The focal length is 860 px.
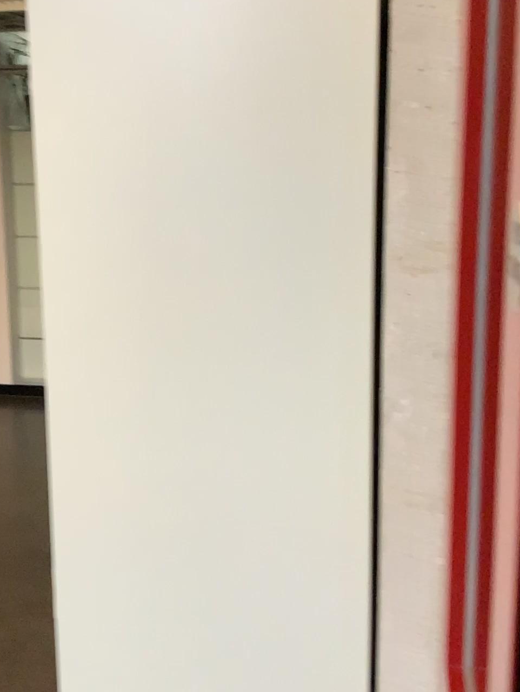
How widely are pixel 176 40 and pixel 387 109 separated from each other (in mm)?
319

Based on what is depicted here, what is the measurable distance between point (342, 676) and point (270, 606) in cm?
15

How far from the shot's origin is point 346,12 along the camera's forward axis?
1.13 m

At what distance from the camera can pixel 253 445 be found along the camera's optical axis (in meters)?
1.30

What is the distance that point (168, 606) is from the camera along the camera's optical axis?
138 cm

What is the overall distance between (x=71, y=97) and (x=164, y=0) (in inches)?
7.6

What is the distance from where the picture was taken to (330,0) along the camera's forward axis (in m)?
1.13

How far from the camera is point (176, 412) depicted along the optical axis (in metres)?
1.30

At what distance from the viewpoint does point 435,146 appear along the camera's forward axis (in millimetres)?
1015

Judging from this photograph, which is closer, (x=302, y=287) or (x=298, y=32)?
(x=298, y=32)

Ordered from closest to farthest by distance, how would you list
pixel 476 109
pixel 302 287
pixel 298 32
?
pixel 476 109, pixel 298 32, pixel 302 287

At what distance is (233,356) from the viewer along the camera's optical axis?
1.27m

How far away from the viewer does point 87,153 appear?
4.04ft

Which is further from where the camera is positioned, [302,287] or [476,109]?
[302,287]

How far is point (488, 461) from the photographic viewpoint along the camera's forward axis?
38.2 inches

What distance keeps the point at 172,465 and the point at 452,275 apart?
0.56 meters

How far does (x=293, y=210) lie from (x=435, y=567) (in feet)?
1.66

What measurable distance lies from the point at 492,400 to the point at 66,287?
0.68m

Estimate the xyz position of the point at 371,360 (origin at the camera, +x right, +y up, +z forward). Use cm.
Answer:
(15, -2, 121)

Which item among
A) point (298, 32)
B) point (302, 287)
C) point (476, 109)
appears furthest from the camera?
point (302, 287)

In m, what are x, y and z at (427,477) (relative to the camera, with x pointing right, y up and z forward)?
(0.21, -0.17, 1.12)

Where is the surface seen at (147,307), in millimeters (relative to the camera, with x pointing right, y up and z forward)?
(-166, 57, 1274)
